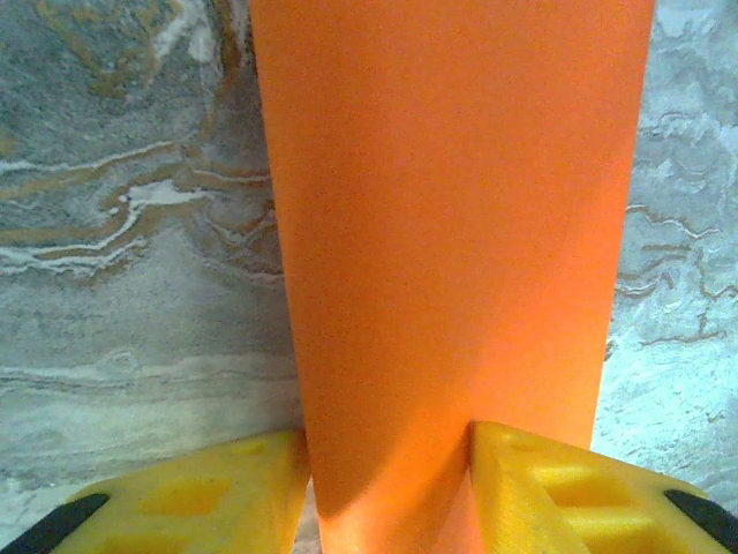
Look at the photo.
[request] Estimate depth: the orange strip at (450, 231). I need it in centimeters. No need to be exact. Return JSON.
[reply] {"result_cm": 8}
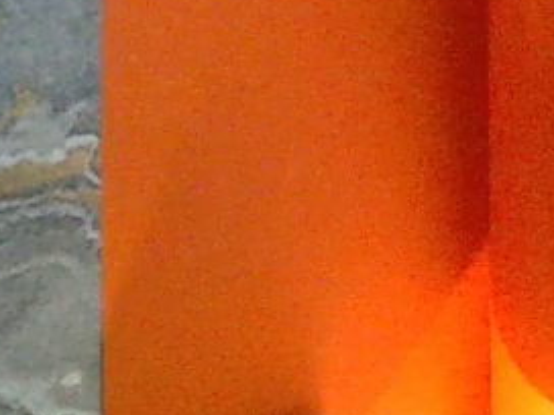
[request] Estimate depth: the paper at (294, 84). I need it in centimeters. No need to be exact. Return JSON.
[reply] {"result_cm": 8}
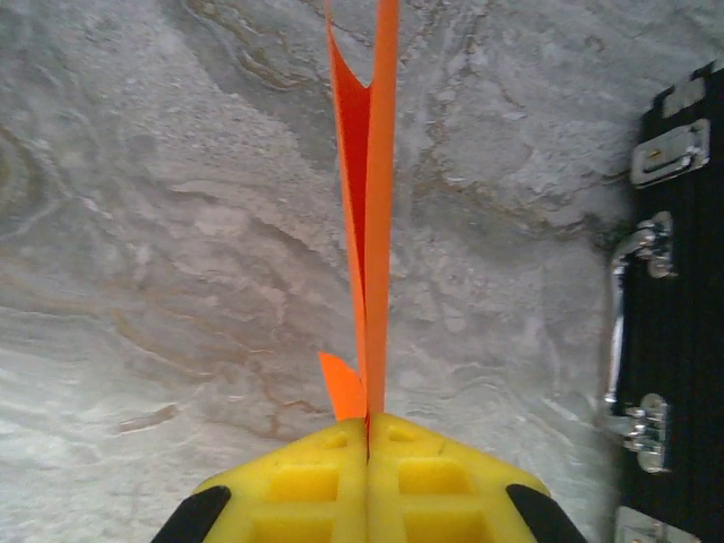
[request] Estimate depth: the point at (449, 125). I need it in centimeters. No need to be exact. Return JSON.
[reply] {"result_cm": 25}
